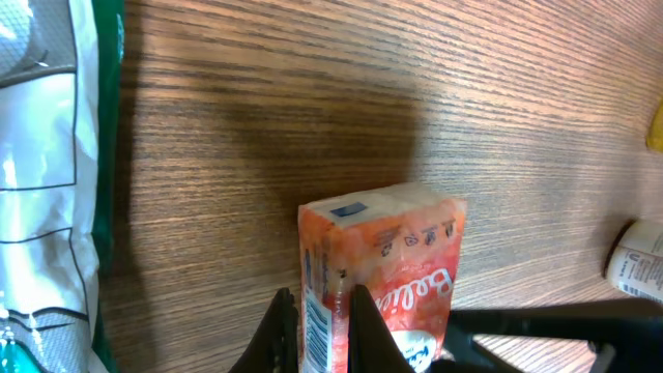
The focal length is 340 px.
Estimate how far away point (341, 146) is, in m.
0.113
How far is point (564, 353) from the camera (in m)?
0.309
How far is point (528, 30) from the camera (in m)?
0.146
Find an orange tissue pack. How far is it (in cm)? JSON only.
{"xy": [380, 234], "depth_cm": 9.6}
